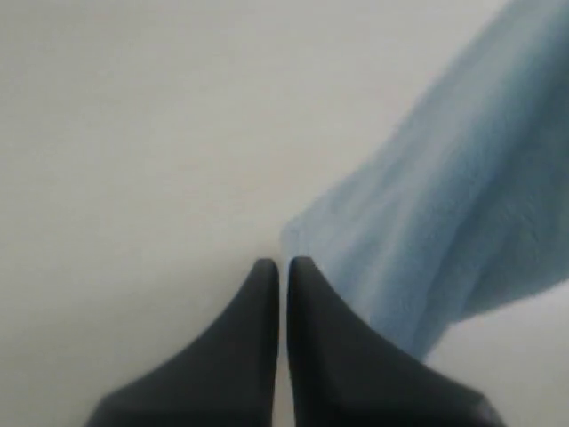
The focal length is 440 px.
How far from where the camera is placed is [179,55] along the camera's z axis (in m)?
0.464

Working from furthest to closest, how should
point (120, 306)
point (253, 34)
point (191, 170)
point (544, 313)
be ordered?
point (253, 34) > point (544, 313) > point (191, 170) > point (120, 306)

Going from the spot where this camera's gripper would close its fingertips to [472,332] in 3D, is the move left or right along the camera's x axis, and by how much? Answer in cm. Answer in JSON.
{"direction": "right", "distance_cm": 16.9}

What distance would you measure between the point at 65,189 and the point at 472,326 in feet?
1.208

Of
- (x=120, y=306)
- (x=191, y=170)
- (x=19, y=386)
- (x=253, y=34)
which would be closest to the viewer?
(x=19, y=386)

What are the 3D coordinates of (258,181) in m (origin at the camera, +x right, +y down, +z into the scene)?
(-0.023, -0.012, 0.409)

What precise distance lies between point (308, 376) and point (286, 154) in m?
0.373

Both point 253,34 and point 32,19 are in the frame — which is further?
point 253,34

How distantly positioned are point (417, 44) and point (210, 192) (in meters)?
0.409

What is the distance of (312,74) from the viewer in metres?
0.517

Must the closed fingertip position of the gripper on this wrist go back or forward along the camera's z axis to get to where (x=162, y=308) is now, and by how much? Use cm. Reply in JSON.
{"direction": "forward", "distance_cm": 20.1}

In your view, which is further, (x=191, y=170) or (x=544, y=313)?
(x=544, y=313)

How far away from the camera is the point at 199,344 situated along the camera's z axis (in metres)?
0.073

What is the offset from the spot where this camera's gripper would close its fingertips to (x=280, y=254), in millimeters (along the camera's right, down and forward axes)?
(-3, 20, 254)

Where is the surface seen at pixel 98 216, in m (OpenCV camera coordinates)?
(-0.143, 0.018, 0.342)

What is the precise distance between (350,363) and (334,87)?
1.568 feet

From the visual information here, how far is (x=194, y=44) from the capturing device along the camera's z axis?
48.2 centimetres

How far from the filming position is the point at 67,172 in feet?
1.162

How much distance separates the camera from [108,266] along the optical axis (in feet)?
1.063

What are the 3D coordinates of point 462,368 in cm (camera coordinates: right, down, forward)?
(15.2, 14.8, 37.3)

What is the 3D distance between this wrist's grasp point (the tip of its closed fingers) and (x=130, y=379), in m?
0.218

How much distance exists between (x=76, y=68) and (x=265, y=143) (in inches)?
7.45

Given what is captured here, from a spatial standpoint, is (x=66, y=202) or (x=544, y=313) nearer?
(x=66, y=202)

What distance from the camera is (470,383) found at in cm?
36.8

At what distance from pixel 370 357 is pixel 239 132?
379mm

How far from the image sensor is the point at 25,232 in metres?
0.319

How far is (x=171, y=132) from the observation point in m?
0.408
